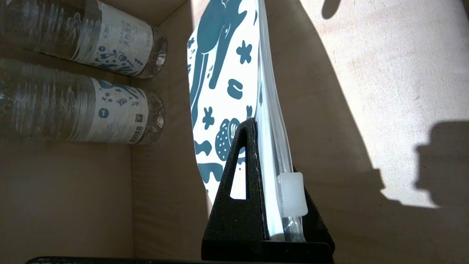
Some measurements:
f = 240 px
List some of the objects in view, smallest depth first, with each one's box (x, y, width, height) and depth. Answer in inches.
clear plastic water bottle: [0, 59, 165, 85], 7.7 in
clear plastic water bottle: [0, 0, 167, 78], 9.4 in

